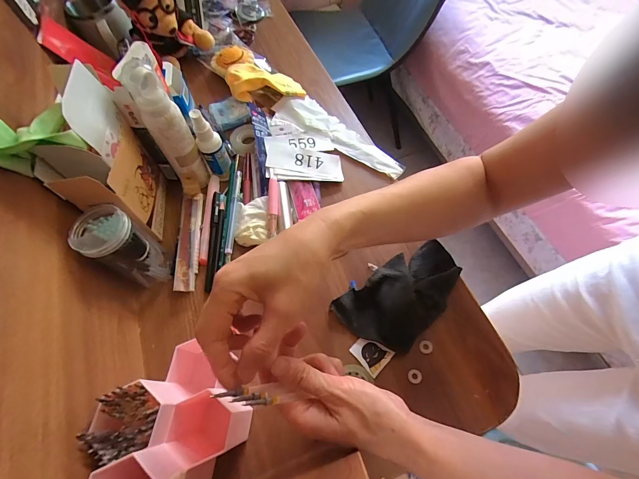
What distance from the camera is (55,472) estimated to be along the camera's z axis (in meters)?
0.217

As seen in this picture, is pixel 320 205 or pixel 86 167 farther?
pixel 320 205

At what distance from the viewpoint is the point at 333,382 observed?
237mm

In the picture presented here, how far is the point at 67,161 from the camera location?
1.058 feet

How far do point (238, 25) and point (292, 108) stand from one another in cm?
34.0

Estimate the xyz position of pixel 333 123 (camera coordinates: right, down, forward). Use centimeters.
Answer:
(2.5, -20.1, 53.2)

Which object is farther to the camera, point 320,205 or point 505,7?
point 505,7

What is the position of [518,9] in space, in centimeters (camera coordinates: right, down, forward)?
(82.1, -95.0, 127.6)

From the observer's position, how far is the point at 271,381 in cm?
24.6

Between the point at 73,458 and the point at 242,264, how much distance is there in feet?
0.655

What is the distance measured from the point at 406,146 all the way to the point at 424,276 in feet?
4.239

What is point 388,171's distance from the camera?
0.474m

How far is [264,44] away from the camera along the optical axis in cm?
66.2

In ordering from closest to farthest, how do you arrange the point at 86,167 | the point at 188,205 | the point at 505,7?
the point at 86,167
the point at 188,205
the point at 505,7

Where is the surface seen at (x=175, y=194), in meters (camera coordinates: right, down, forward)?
(-0.232, -0.072, 0.496)

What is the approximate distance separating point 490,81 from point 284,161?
957mm

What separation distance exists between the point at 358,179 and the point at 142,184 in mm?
300

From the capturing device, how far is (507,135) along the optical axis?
101.3cm

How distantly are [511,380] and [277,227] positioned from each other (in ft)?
1.080

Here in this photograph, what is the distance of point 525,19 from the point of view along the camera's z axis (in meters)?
1.232

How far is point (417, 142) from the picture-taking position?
1528 millimetres

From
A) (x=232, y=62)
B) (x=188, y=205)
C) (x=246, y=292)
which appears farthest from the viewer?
(x=232, y=62)

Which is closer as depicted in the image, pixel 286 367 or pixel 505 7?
pixel 286 367
